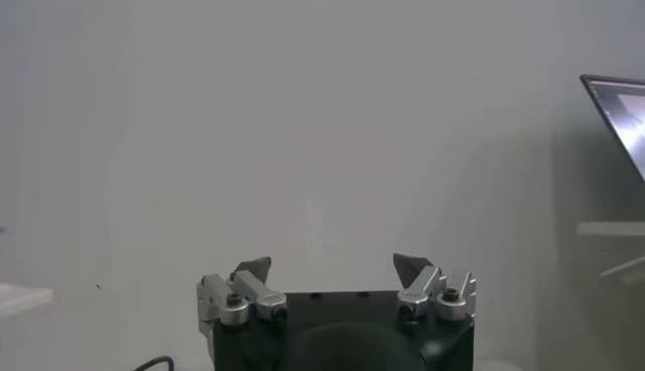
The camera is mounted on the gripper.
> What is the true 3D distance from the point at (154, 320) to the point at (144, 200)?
7.0 inches
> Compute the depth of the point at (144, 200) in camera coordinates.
19.7 inches
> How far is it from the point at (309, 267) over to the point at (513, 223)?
13.6 inches
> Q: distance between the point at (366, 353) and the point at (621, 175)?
27.0 inches
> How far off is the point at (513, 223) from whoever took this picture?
21.7 inches
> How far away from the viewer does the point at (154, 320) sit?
19.2 inches
